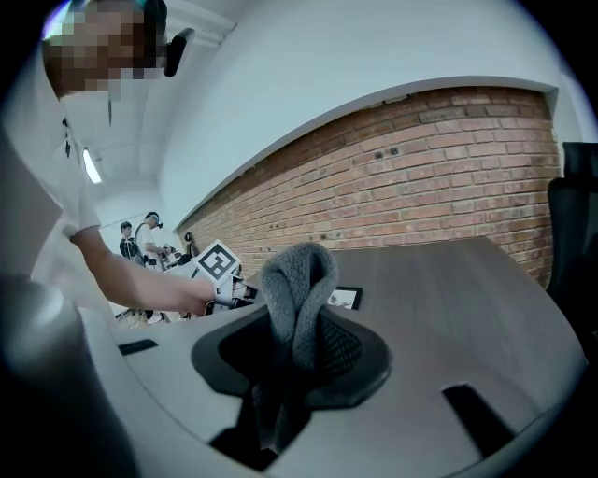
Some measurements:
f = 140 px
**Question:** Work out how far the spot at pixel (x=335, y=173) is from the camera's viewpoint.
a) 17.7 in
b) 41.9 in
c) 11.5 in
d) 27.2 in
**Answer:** d

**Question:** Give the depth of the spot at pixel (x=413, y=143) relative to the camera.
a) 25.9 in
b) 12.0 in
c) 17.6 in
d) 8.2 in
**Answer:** c

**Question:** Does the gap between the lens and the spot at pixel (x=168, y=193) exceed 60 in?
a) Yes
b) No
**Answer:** a

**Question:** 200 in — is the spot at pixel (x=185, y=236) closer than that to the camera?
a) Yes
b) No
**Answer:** a

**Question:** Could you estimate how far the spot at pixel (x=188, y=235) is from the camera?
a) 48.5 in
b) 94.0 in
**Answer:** b

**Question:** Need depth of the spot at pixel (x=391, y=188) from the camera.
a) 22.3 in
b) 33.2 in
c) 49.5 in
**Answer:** a

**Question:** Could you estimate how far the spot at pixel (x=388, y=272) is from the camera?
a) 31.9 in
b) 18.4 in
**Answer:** b

